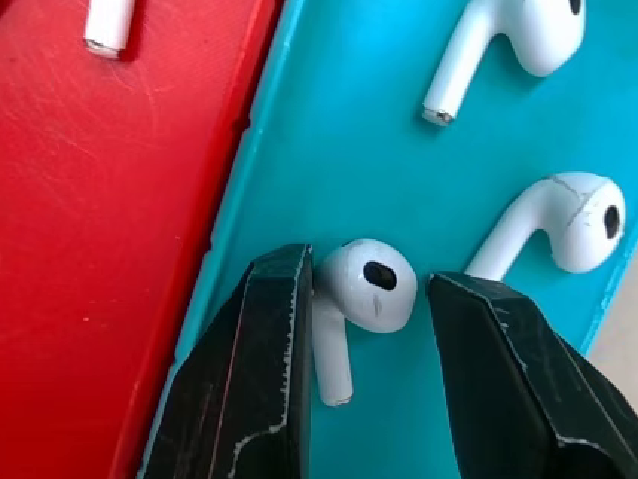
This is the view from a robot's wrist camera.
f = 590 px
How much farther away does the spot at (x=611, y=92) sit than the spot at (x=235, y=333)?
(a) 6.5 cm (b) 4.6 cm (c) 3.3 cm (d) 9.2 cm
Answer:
c
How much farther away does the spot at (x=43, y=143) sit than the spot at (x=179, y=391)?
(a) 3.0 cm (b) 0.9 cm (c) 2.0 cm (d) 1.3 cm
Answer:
a
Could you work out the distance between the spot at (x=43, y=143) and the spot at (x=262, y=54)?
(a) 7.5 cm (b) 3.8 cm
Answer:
b
